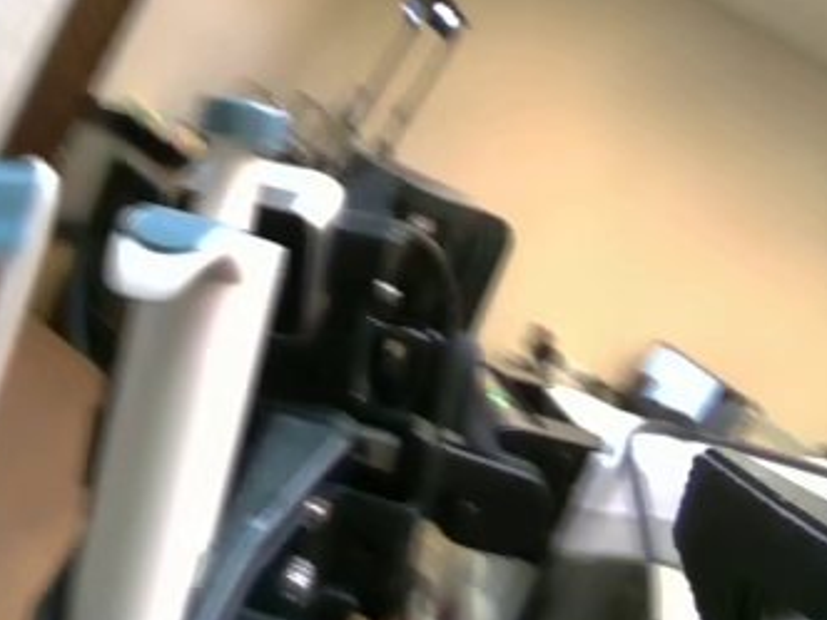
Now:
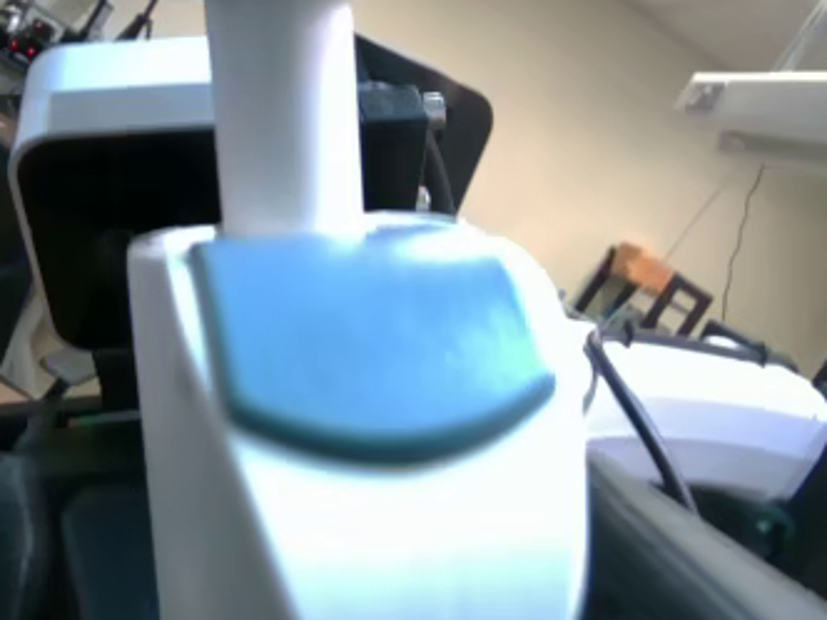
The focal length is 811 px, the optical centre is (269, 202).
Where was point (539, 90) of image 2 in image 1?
[820, 226]
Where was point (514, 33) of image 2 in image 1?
[787, 163]
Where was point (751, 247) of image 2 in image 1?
out of view
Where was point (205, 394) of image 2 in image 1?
moved
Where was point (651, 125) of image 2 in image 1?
out of view
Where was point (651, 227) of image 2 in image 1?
out of view
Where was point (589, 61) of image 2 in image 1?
out of view
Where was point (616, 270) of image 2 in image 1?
out of view
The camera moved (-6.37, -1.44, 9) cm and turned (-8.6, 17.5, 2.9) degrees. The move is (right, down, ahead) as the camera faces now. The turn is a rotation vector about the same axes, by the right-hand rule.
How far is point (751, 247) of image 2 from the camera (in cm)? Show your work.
Same point in image 1: out of view, so can't triangulate
Depth ~ 348.3 cm
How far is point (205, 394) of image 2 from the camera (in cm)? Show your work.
Same point in image 1: it moved, so can't triangulate
Depth ~ 6.2 cm
